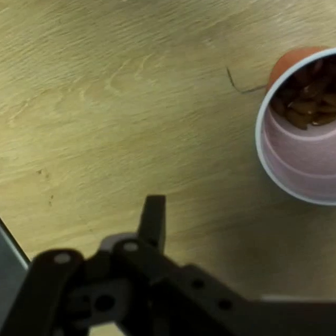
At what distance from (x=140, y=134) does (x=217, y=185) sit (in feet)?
0.297

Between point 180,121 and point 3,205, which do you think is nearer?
point 180,121

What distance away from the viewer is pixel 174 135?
1.205 ft

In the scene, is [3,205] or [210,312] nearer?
[210,312]

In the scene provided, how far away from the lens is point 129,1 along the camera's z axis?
0.324 metres

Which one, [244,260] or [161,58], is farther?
[244,260]

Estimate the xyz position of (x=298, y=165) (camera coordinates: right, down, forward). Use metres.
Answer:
(0.095, -0.002, 0.280)

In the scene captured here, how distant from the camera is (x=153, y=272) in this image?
0.332ft

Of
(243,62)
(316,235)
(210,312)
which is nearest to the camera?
(210,312)

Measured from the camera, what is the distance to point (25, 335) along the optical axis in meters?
0.083

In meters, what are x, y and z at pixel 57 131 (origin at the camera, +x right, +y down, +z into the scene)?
(-0.107, -0.035, 0.384)

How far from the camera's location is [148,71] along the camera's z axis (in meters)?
0.346

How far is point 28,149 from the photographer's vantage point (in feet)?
1.302

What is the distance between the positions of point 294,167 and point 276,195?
0.109 m

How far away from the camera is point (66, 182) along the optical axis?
0.407 metres

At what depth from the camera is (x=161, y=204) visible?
5.90 inches

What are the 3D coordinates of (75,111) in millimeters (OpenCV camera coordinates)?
(-86, -54, 372)

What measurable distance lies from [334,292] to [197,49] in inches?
11.83

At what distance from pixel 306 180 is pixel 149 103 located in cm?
16.0

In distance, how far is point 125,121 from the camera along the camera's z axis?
369 millimetres

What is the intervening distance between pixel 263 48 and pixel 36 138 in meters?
0.230

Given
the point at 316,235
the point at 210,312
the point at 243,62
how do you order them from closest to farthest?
the point at 210,312, the point at 243,62, the point at 316,235

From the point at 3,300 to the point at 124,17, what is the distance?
0.386m
